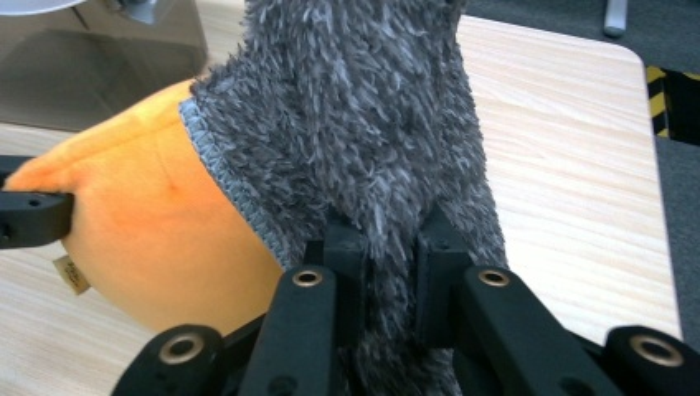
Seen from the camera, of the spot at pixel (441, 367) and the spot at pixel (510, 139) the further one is the spot at pixel (510, 139).
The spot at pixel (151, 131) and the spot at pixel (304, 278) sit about 9 cm from each other.
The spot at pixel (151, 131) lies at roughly 13 cm from the camera.
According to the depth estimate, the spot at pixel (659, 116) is 116 cm from the camera.
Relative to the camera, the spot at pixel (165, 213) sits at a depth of 13 cm.
